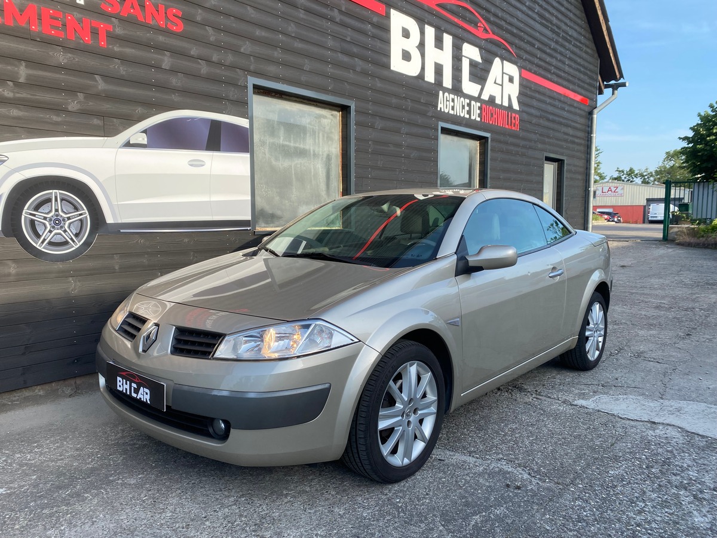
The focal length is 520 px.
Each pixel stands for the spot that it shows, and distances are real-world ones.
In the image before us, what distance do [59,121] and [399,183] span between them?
4.56 m

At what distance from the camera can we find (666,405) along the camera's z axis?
11.9 feet

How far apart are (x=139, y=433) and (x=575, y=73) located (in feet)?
42.0

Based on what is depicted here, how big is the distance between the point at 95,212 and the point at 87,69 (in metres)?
1.17

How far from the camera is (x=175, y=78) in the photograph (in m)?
4.91

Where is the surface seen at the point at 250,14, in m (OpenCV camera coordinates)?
(-1.14, -2.68, 5.52)

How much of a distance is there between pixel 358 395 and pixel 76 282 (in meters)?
3.05

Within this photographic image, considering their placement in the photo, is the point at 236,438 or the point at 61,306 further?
the point at 61,306

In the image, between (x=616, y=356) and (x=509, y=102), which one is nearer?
(x=616, y=356)

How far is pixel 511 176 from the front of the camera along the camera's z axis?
10422mm

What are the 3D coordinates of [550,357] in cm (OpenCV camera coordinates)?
(143, 66, 388)

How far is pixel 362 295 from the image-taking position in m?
2.52

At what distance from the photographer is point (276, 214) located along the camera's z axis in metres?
6.11

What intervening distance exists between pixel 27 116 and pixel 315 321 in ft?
10.4

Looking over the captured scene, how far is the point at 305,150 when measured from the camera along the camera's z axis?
6402mm

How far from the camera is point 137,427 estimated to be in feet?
8.43

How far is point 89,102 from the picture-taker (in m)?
4.32

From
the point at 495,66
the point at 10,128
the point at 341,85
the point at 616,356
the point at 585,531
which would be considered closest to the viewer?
the point at 585,531

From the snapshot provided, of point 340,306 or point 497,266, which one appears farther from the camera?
point 497,266

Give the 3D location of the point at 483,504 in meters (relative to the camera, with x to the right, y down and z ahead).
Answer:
(0.58, 1.10, 2.45)

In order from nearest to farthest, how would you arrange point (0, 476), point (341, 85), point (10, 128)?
point (0, 476)
point (10, 128)
point (341, 85)

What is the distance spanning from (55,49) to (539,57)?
32.3 ft

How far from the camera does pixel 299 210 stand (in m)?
6.40
